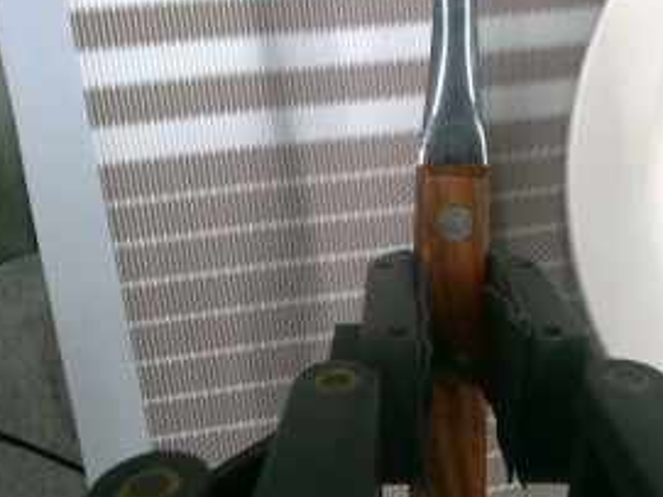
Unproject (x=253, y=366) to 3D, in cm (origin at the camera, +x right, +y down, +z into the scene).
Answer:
(-2.5, 3.9, 17.9)

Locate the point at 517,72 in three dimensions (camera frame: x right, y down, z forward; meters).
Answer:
(0.062, -0.059, 0.172)

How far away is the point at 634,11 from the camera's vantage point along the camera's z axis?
13.8cm

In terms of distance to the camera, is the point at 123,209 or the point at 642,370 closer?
the point at 642,370

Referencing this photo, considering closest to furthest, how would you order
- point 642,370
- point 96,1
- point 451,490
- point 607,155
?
point 642,370
point 451,490
point 607,155
point 96,1

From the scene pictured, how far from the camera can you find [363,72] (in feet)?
0.56

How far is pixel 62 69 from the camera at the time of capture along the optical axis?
0.561 feet

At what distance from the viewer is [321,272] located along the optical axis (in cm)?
17.7

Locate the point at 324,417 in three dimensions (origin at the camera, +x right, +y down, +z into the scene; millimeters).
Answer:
(-1, 20, 63)

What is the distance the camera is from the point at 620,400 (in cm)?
6.0

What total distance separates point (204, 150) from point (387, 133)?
5.8 centimetres

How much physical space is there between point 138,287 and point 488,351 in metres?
0.12

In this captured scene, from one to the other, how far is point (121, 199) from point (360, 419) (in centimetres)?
13.5

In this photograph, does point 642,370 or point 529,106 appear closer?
point 642,370

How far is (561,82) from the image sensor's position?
0.564 ft

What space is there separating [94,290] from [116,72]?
6.7 centimetres

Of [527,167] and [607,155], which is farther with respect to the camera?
[527,167]

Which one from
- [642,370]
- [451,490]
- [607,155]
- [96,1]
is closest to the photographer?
[642,370]

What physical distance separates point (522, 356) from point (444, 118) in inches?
1.90

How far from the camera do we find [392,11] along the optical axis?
0.17 metres

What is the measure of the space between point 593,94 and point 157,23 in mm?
130

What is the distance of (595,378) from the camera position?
66 millimetres

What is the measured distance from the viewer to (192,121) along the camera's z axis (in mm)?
172
